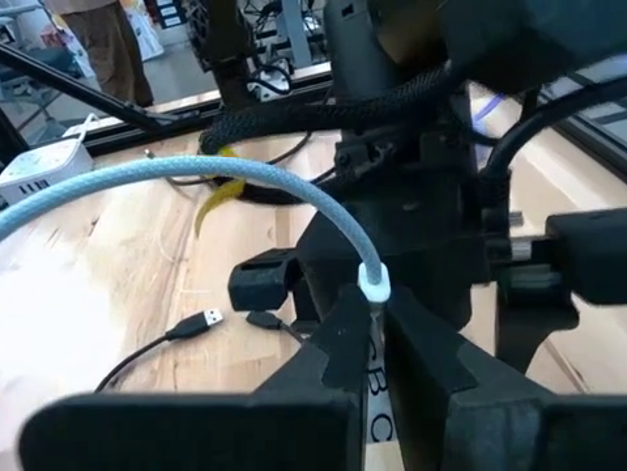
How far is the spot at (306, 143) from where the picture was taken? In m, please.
0.565m.

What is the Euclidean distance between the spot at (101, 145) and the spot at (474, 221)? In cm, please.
69.3cm.

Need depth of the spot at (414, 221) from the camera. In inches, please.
5.1in.

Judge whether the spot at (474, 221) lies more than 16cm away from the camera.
No.

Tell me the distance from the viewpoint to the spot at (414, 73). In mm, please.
152mm.

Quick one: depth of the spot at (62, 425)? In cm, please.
3.5cm.

